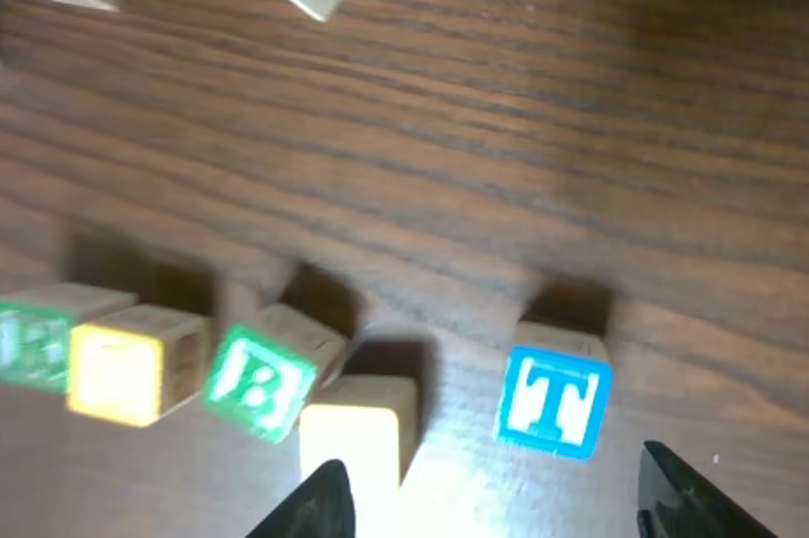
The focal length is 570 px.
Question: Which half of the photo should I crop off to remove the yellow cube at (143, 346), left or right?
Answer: left

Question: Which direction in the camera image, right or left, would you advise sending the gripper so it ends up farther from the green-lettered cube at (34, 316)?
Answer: right

